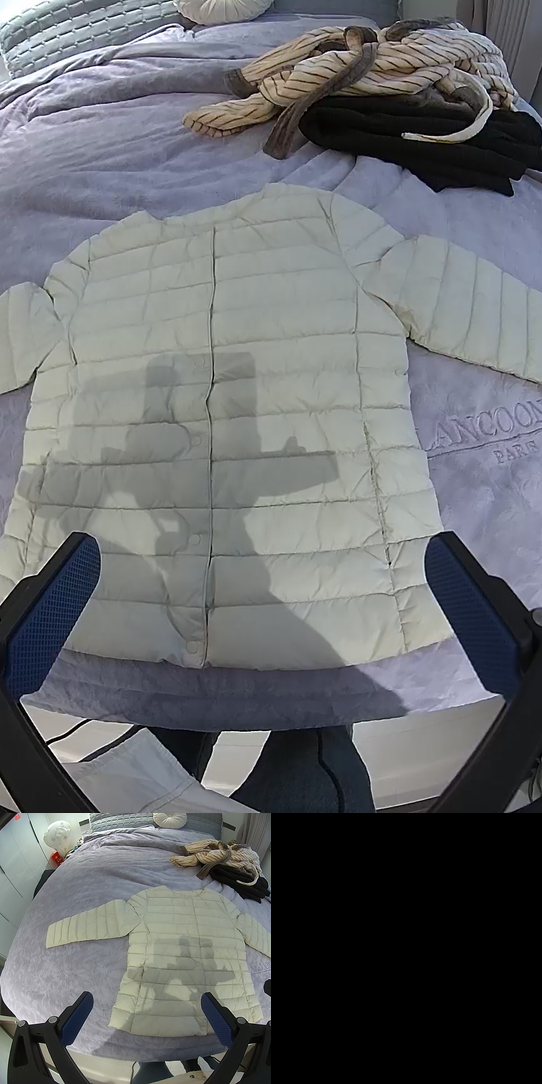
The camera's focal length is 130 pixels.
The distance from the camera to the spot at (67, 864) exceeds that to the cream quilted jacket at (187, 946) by eighteen inches.
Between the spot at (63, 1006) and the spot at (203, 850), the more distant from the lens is the spot at (203, 850).
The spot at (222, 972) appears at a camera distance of twelve inches.
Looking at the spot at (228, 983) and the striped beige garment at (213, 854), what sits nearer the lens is the spot at (228, 983).
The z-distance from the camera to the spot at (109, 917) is seventeen inches.
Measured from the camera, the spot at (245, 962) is twelve inches away.
